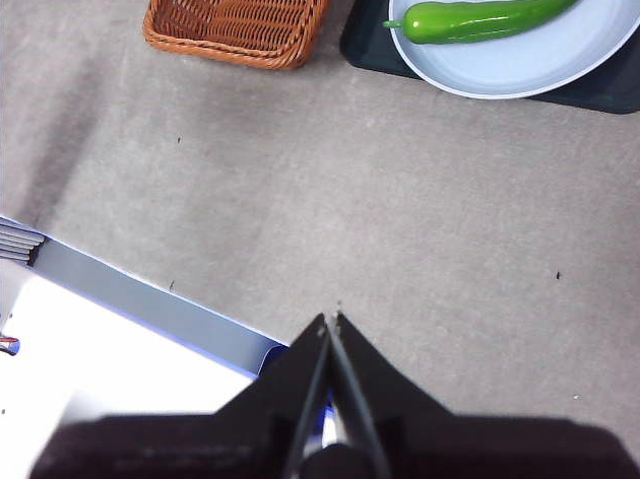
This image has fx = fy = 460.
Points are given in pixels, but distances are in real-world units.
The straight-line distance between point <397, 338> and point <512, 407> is 9cm.
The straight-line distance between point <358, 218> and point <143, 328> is 24cm.
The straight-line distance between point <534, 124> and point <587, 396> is 21cm.
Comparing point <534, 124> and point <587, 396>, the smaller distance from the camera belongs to point <587, 396>.
